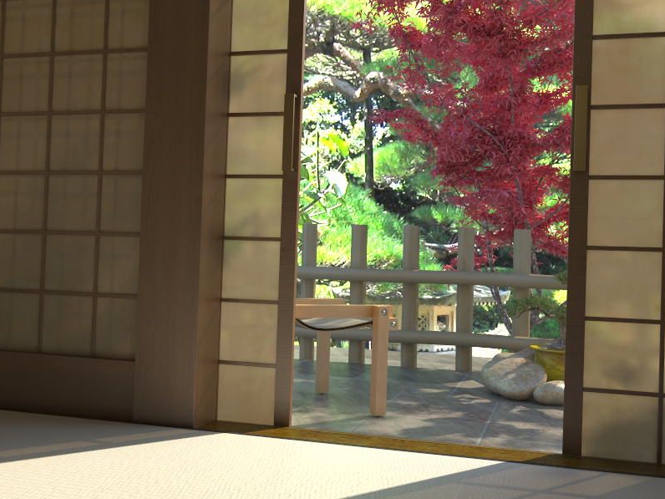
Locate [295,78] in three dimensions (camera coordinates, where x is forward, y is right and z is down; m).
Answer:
(2.93, -0.15, -0.68)

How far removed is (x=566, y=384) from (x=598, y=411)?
5.6 inches

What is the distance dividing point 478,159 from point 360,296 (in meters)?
1.39

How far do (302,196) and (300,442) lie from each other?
21.1 feet

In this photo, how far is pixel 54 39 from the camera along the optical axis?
3153 millimetres

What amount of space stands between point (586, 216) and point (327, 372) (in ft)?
6.62

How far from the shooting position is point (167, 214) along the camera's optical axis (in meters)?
2.87

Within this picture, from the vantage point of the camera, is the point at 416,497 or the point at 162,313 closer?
the point at 416,497

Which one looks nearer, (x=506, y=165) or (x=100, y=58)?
(x=100, y=58)

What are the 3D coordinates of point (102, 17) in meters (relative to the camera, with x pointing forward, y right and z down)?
(3.09, -0.95, -0.96)

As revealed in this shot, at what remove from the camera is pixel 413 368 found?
5311mm

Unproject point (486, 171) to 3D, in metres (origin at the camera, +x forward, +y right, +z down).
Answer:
(5.90, 1.24, -0.62)

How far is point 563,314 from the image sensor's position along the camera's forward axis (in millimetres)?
4284

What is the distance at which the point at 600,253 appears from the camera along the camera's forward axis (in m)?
2.58

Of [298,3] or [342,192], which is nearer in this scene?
[298,3]

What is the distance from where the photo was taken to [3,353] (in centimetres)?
313

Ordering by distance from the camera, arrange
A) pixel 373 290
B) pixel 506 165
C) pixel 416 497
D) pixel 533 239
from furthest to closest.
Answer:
pixel 373 290 → pixel 533 239 → pixel 506 165 → pixel 416 497

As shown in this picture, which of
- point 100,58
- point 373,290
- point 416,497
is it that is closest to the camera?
point 416,497

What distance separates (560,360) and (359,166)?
16.3 feet

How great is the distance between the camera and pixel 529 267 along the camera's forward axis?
518cm

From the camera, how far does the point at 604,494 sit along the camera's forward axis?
2104 mm

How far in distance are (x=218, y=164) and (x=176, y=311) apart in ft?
1.96

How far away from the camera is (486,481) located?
2200 mm
